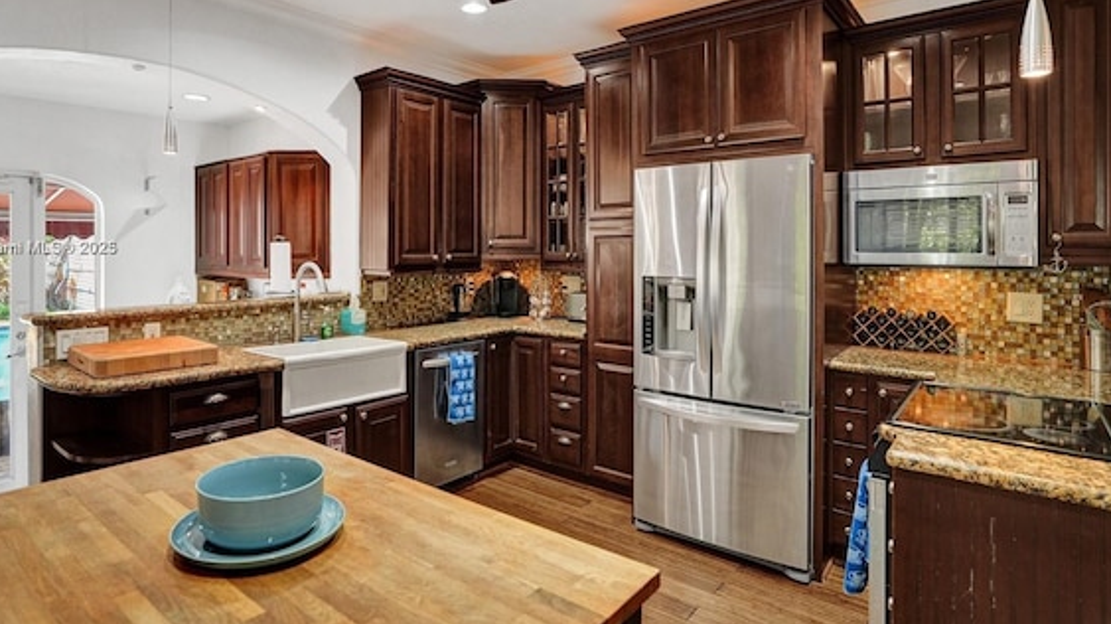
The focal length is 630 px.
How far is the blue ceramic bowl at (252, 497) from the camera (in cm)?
106.2
